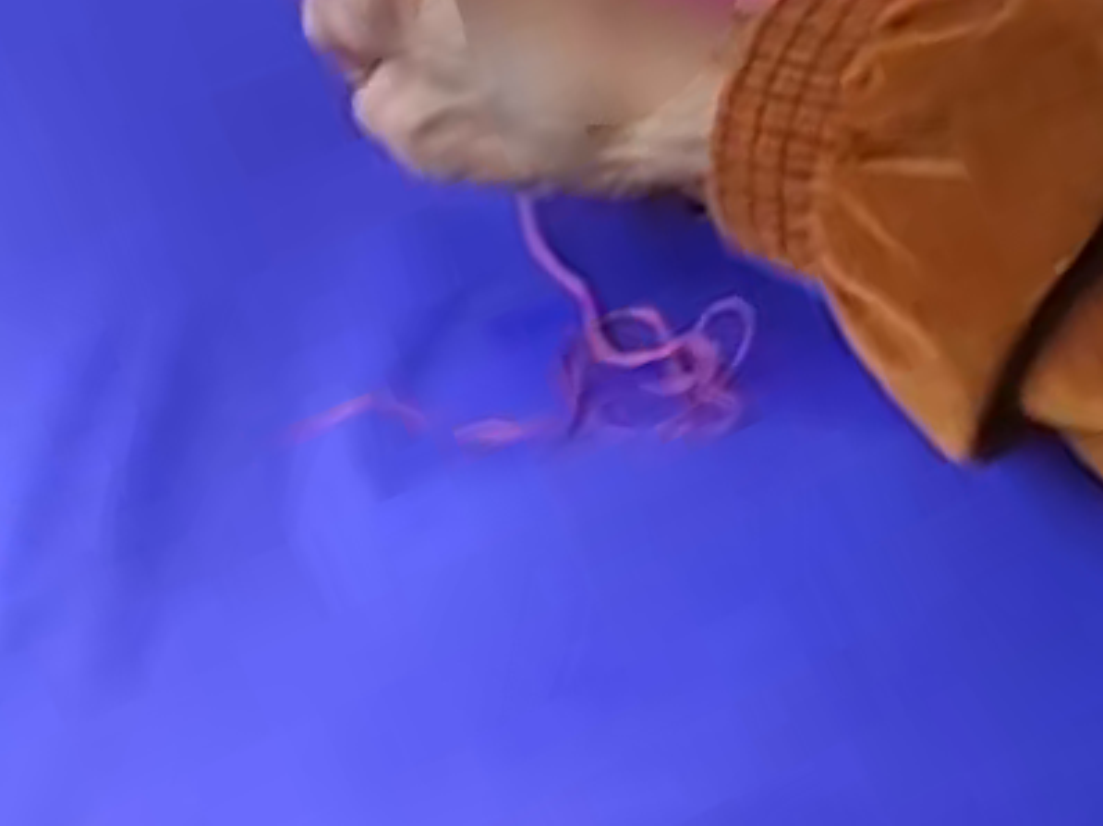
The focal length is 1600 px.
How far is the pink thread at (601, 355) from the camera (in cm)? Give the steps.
Endpoints: (346, 402), (728, 425)
Real size ≈ 8.7 cm
Size in pixels = sqrt((728 - 346)^2 + (425 - 402)^2) = 383 px
Distance from the camera = focal length * real size / size in pixels = 1600 * 8.7 / 383 = 36.3 cm
